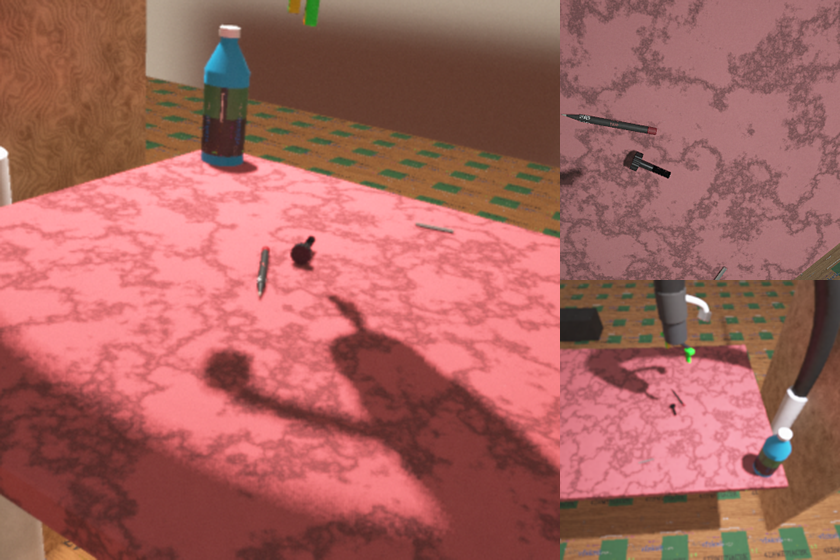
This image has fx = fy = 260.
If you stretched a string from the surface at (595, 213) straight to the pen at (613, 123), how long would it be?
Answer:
Approx. 131 mm.
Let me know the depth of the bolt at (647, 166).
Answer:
Approx. 316 mm.
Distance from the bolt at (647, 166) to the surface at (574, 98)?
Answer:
Approx. 116 mm.
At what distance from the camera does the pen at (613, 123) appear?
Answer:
Approx. 304 mm.
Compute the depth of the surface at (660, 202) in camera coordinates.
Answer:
Approx. 350 mm.
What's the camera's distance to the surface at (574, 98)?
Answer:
Approx. 299 mm.
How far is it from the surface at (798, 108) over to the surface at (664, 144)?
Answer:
Approx. 169 mm.
